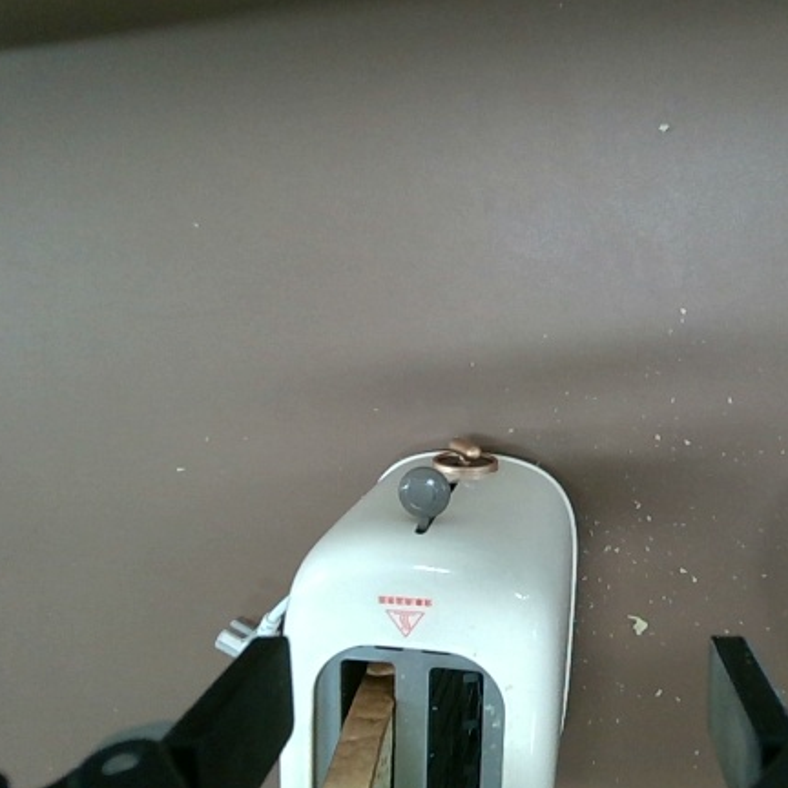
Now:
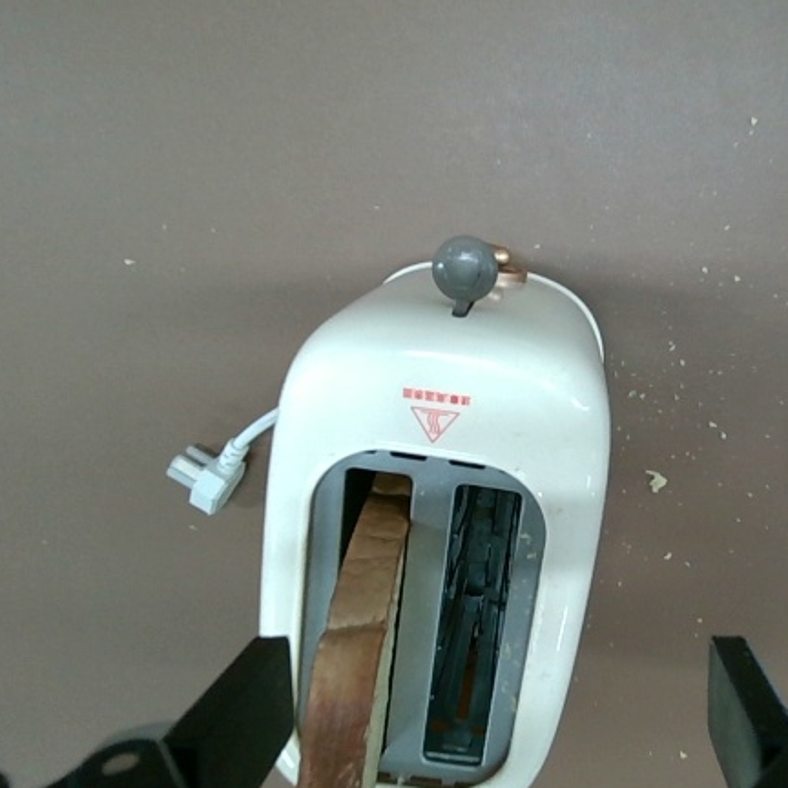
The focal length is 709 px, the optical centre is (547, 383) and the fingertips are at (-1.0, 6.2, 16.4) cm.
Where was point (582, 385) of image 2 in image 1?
[523, 578]
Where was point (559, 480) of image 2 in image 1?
[509, 662]
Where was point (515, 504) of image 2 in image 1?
[479, 680]
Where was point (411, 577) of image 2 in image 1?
[399, 747]
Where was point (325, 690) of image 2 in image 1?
out of view
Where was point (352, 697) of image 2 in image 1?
out of view
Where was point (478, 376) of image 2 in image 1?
[437, 582]
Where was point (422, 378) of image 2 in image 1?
[392, 587]
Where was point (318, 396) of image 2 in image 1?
[315, 605]
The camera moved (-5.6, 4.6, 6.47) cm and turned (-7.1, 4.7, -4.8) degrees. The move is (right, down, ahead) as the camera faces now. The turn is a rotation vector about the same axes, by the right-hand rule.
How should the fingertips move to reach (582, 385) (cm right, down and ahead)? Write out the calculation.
In image 1: (523, 578)
Lens distortion: small
With the camera's turn undone = (523, 578) rotated by (7.1, -4.7, 4.8) degrees = (453, 482)
Shift in x = 453 - 582 = -129 px
Pixels from centre = 453 - 547 = -94 px
Depth = (focal length × move right - pixels from centre × move ahead) / shift = (709 × (-5.6) - (-94) × 6.47) / (-129) = (-3970.4 - (-608.18)) / (-129) = -3362.22 / (-129) = 26.1 cm
Right of the camera = (x - centre x) × depth / focal length = (582 - 547) × 26.1 / 709 = 1.3 cm
Down from the camera = (y - centre y) × depth / focal length = (385 - 383) × 26.1 / 709 = 0.1 cm
Offset = (right, down, depth) - fingertips = (1.3, 0.1, 26.1) - (-1.0, 6.2, 16.4) = (2.3, -6.1, 9.7) cm
Between the fingers? no
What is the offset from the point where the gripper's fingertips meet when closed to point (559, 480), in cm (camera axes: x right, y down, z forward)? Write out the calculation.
In image 1: (509, 662)
Lens distortion: small
With the camera's turn undone = (509, 662) rotated by (7.1, -4.7, 4.8) degrees = (434, 560)
Shift in x = 434 - 559 = -125 px
Pixels from centre = 434 - 547 = -113 px
Depth = (focal length × move right - pixels from centre × move ahead) / shift = (709 × (-5.6) - (-113) × 6.47) / (-125) = (-3970.4 - (-731.11)) / (-125) = -3239.29 / (-125) = 25.9 cm
Right of the camera = (x - centre x) × depth / focal length = (559 - 547) × 25.9 / 709 = 0.4 cm
Down from the camera = (y - centre y) × depth / focal length = (480 - 383) × 25.9 / 709 = 3.5 cm
Offset = (right, down, depth) - fingertips = (0.4, 3.5, 25.9) - (-1.0, 6.2, 16.4) = (1.4, -2.7, 9.5) cm
Between the fingers? no
